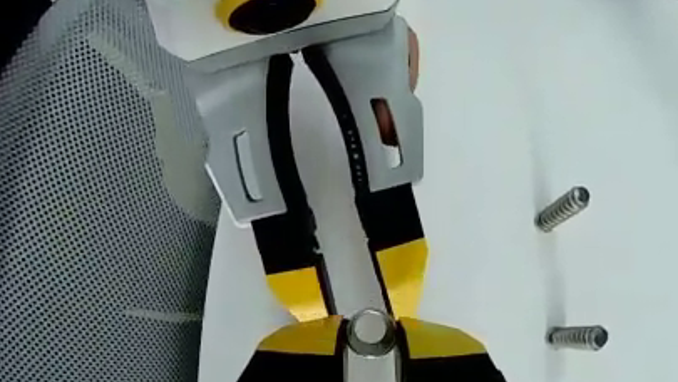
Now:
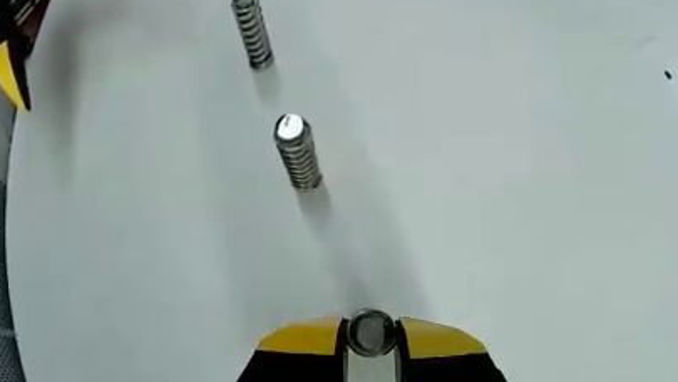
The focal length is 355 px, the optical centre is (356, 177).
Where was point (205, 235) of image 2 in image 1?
hidden
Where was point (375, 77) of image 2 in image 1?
[610, 274]
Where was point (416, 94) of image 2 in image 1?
[628, 297]
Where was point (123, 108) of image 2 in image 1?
hidden
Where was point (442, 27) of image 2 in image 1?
[656, 234]
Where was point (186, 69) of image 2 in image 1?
[473, 205]
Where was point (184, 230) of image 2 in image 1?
hidden
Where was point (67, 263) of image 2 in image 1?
hidden
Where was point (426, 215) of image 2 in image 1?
out of view
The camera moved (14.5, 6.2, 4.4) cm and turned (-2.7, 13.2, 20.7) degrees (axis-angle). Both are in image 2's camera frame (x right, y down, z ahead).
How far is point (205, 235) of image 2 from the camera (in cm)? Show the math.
Match in image 1: hidden, so can't triangulate
Estimated depth: about 17.3 cm
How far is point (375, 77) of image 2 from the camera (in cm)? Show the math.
Match in image 1: (610, 274)
Lens distortion: too large to triangulate
Estimated depth: about 21.8 cm
